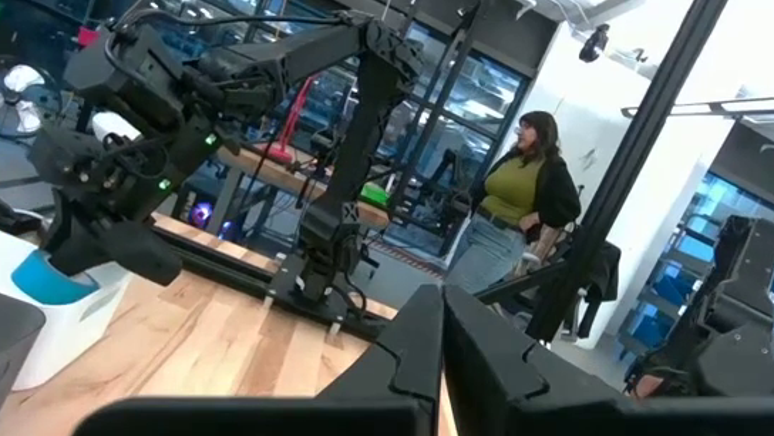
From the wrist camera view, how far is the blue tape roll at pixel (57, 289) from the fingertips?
Approx. 0.417 m.
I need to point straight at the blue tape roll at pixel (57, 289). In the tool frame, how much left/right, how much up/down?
0.305 m left, then 0.132 m down.
